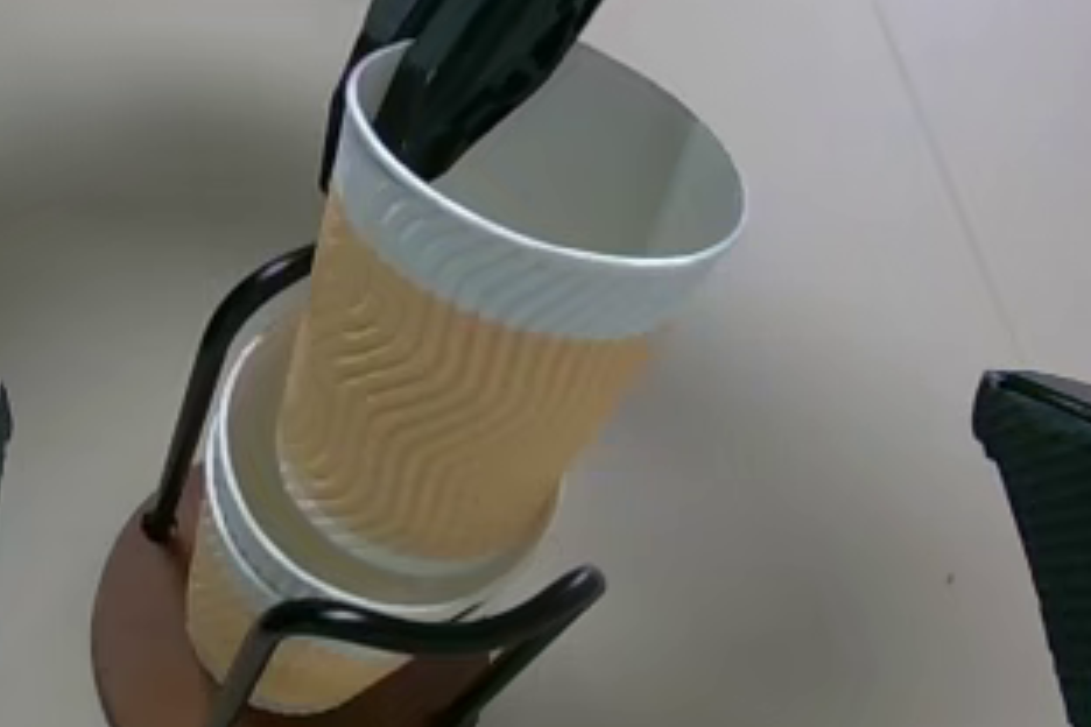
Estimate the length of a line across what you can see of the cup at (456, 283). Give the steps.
Real size ≈ 10.2 cm
Endpoints: (301, 507), (610, 62)
Apparent size = √((610 − 301)² + (507 − 62)²) = 542 px
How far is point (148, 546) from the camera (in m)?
0.345
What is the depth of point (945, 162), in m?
0.512
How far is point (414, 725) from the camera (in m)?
0.334
